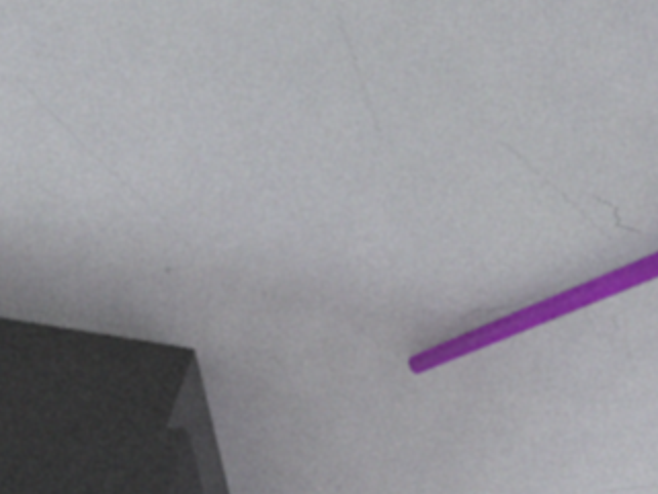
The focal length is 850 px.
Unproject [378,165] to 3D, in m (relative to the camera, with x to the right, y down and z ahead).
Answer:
(0.007, -0.011, 0.117)

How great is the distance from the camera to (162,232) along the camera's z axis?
0.139 m

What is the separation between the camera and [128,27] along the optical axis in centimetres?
10.9

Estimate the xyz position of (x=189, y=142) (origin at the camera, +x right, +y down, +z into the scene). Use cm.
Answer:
(-1.9, -1.4, 12.2)

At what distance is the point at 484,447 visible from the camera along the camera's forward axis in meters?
0.172

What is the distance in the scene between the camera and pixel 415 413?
0.167 metres

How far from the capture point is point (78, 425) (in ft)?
0.504

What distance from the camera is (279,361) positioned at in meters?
0.162

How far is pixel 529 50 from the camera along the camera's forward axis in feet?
0.319

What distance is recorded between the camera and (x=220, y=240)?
0.138 meters

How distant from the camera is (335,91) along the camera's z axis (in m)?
0.109
